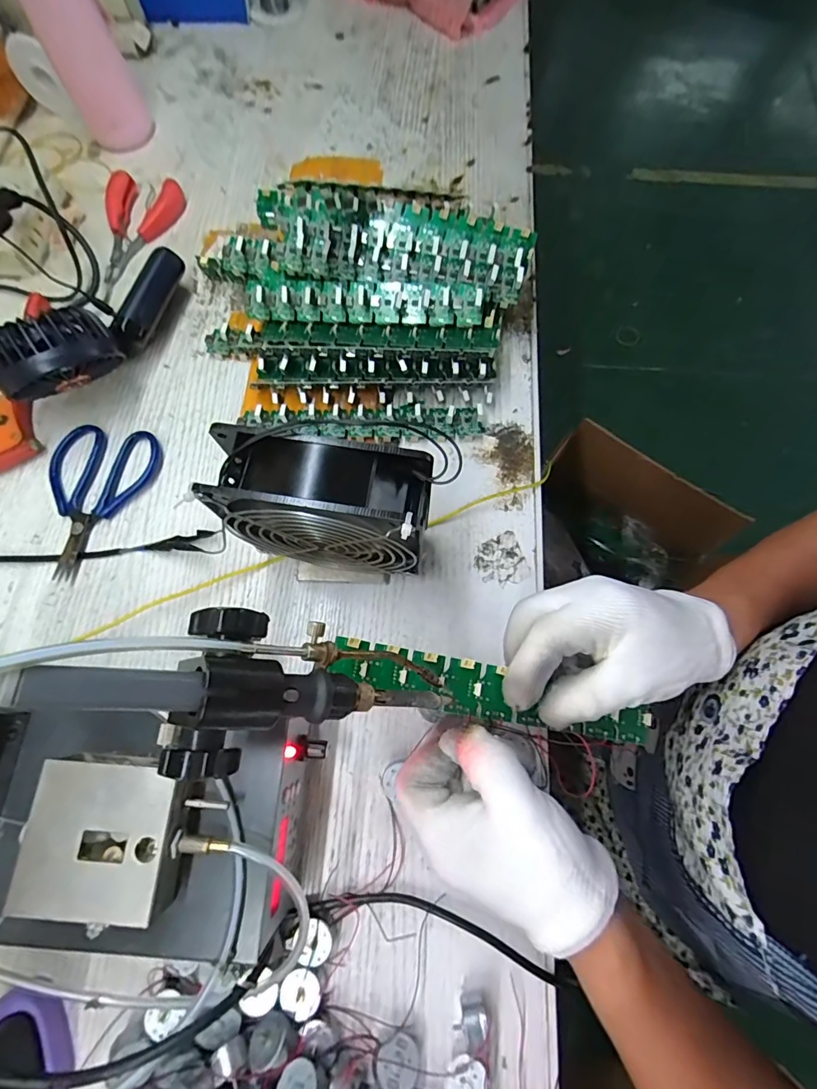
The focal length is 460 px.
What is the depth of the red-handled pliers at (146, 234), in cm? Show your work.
Edge pixels: (112, 173), (109, 300)
Physical size across the view ≈ 12.1 cm
Size in pixels = sqrt((112 - 109)^2 + (300 - 173)^2) = 127 px
Distance from the camera = focal length * physical size / size in pixels = 460 * 12.1 / 127 = 43.8 cm
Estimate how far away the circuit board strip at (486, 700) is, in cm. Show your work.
Edge pixels: (333, 662), (654, 727)
Physical size across the view ≈ 18.8 cm
Size in pixels = sqrt((654 - 333)^2 + (727 - 662)^2) = 328 px
Distance from the camera = focal length * physical size / size in pixels = 460 * 18.8 / 328 = 26.4 cm
